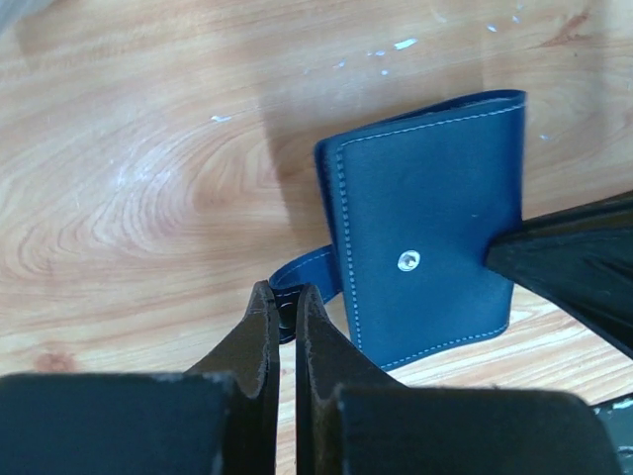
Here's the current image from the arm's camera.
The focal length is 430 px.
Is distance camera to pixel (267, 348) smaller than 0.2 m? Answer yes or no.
Yes
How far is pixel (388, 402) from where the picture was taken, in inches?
1.3 in
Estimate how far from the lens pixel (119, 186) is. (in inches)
6.4 in
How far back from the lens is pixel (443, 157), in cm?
15.3 cm
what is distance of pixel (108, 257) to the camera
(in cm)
16.9 cm
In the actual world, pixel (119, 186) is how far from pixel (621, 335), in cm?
19.0 cm
